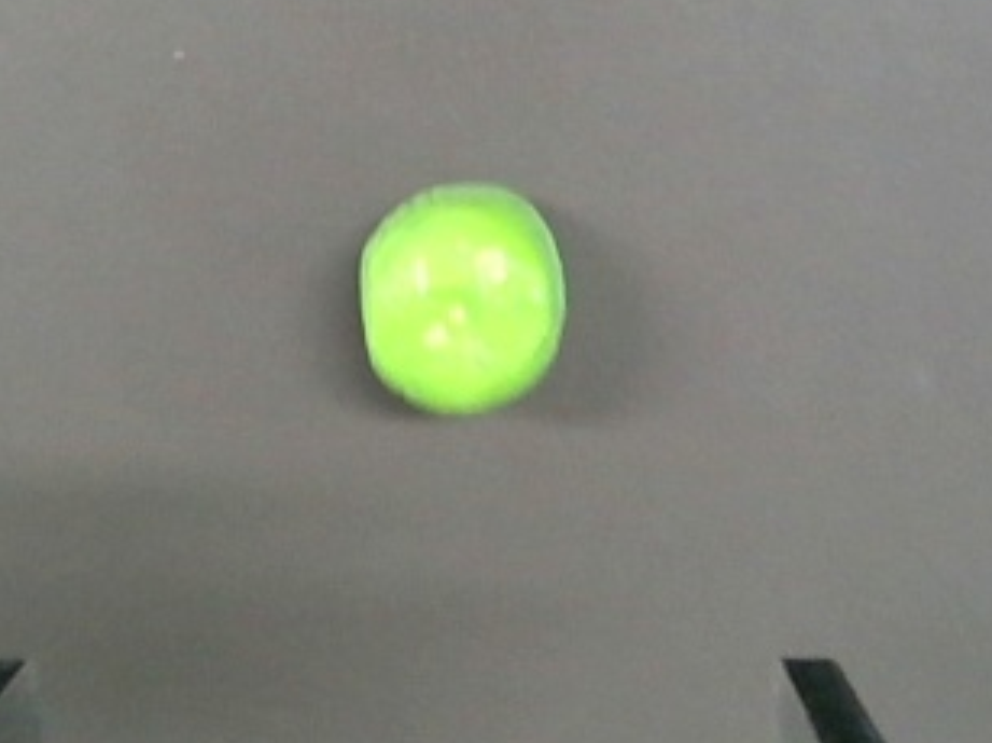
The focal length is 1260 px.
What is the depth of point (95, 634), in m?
0.48
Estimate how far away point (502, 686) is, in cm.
47.8
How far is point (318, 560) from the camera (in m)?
0.48
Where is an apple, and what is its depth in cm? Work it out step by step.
Pixel: (463, 298)
Endpoints: (463, 185), (463, 415)
Span in pixels = 415 − 185 = 230 px
Real span ≈ 7.6 cm
Distance = focal length × real span / span in pixels = 1260 × 7.6 / 230 = 41.6 cm
